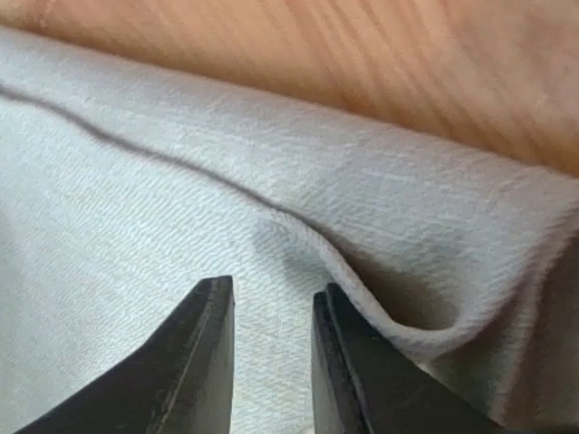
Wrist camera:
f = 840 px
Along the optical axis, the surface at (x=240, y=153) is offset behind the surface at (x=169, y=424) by 3.2 in.
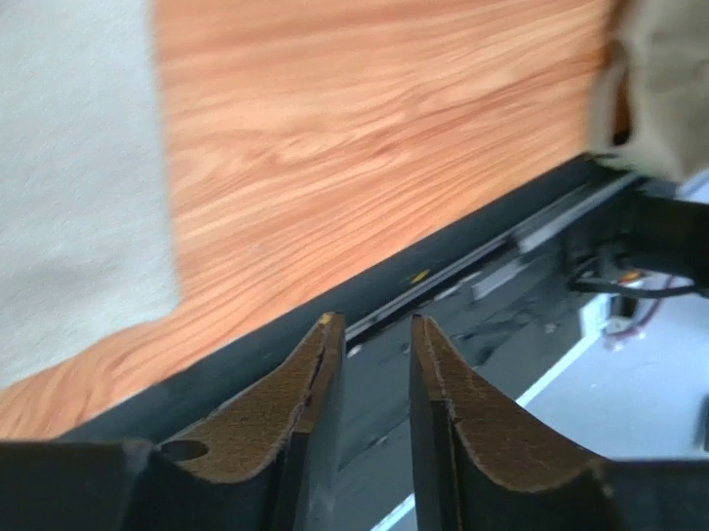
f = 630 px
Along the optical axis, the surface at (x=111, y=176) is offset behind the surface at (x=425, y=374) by 4.4 in.
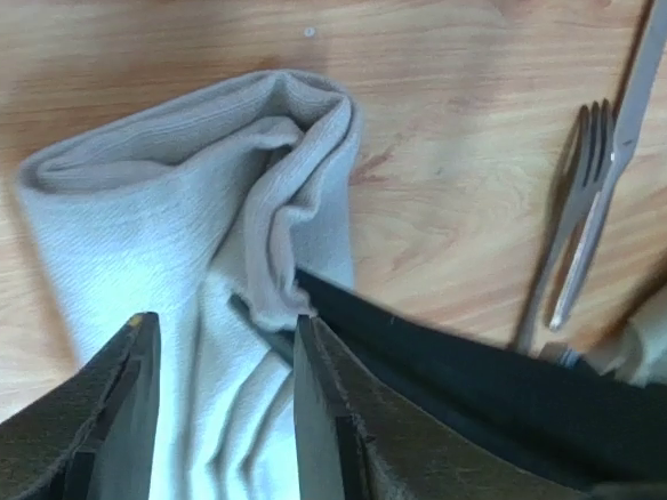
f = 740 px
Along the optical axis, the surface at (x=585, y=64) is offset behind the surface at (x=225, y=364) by 3.7 in.
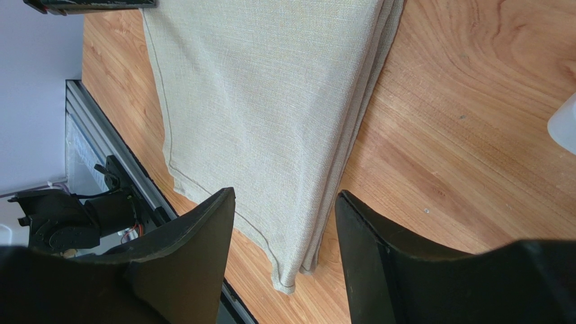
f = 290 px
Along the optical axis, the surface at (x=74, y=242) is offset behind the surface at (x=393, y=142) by 7.5 in.
